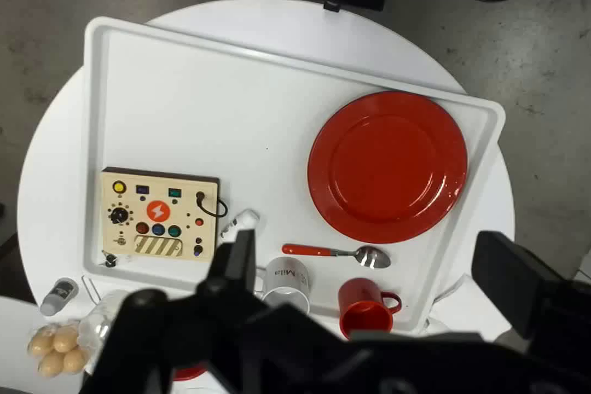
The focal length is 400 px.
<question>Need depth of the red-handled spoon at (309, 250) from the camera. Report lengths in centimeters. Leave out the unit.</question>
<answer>72.4</answer>
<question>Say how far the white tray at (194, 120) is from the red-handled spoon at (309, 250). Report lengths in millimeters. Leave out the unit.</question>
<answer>300</answer>
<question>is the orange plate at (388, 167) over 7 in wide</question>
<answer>Yes</answer>
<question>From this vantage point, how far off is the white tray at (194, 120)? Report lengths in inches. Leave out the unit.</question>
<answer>25.7</answer>
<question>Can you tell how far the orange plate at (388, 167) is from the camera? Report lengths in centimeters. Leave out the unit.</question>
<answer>66.4</answer>
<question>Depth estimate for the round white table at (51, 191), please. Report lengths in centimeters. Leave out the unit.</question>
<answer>70.5</answer>
